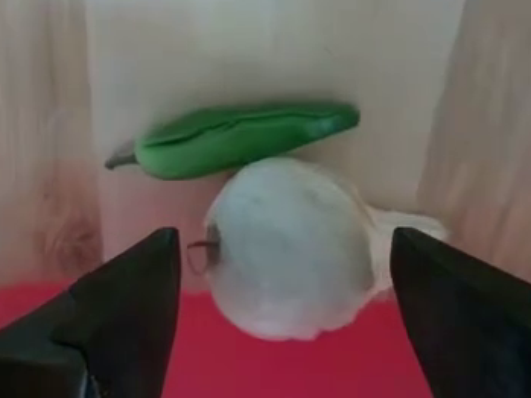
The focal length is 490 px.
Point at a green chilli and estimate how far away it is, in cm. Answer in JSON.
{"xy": [236, 137], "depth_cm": 11.5}
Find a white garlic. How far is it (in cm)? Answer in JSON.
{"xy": [291, 246], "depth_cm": 10.6}
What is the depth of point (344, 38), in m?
0.116
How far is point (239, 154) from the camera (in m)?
0.117
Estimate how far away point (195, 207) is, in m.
0.137
